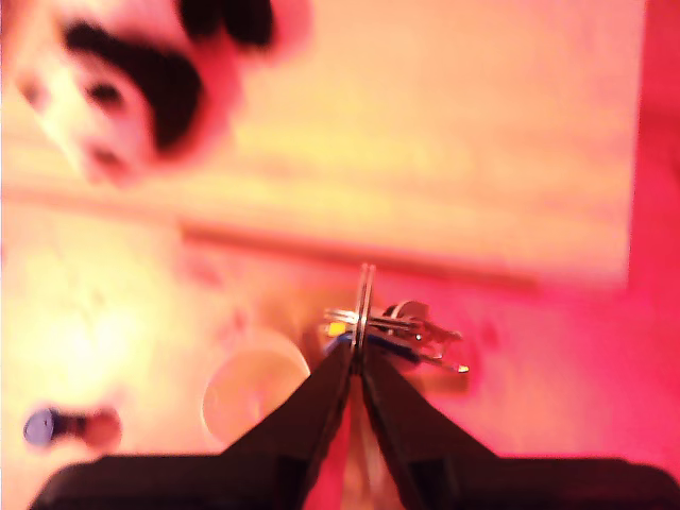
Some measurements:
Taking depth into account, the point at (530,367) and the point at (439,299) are 9.0 centimeters apart.
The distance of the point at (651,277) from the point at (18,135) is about 51.3 centimeters.
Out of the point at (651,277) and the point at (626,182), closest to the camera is the point at (626,182).
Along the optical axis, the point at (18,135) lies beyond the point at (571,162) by 8.4 centimeters.
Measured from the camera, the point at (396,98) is 32.1 centimeters away.
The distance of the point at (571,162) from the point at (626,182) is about 3.2 centimeters.
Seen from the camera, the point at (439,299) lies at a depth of 42.2 centimeters.
